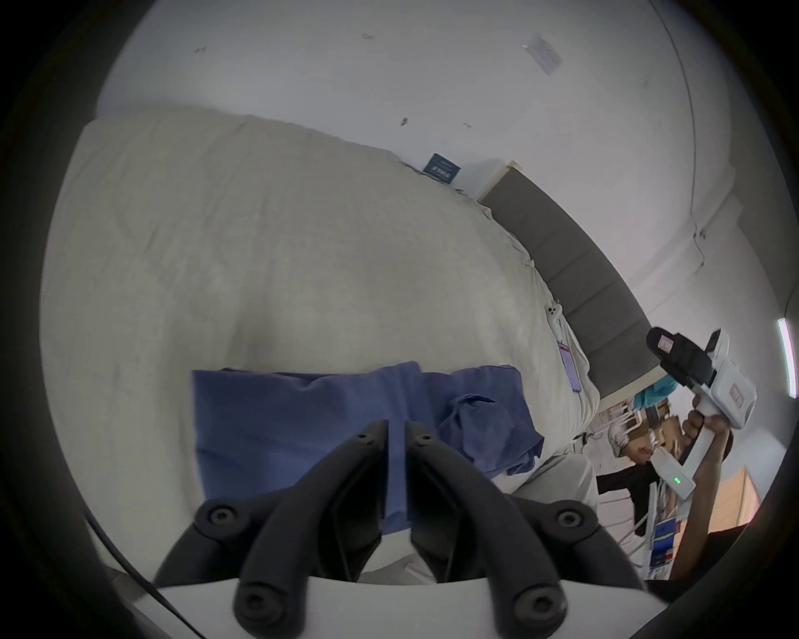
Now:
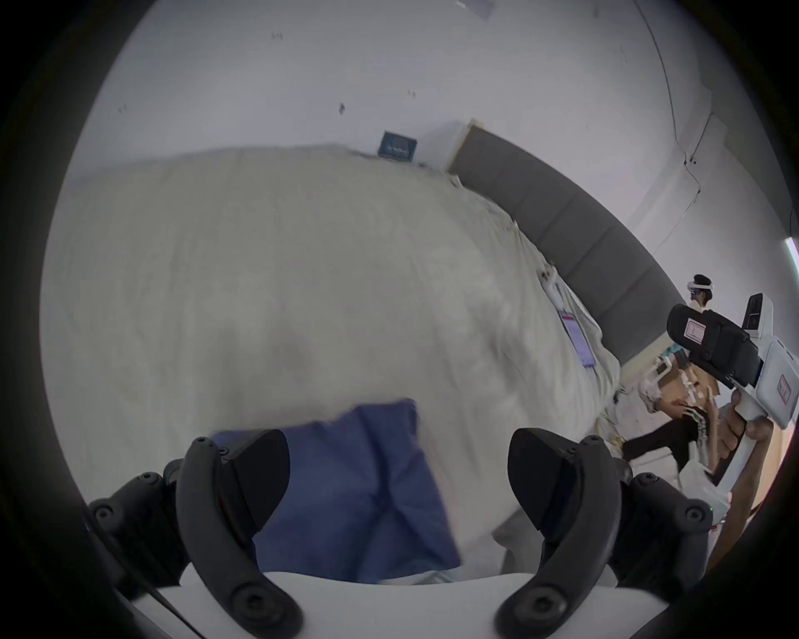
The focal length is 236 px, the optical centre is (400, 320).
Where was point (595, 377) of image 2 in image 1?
[580, 401]
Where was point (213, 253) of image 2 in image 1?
[302, 214]
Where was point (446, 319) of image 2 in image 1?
[481, 324]
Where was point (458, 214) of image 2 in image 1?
[489, 243]
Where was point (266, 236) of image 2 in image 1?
[348, 216]
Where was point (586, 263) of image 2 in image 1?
[587, 307]
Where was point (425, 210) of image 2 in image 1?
[466, 233]
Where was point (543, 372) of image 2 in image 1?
[543, 384]
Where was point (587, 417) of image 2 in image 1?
[571, 430]
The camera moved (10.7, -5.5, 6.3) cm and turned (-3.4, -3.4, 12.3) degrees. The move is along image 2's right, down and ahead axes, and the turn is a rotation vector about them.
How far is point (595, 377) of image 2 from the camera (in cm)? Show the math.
Match in image 1: (580, 401)
Lens distortion: too large to triangulate
Depth by eye: about 44.5 cm
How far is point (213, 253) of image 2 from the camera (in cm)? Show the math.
Match in image 1: (302, 214)
Lens distortion: too large to triangulate
Depth by eye: about 27.5 cm
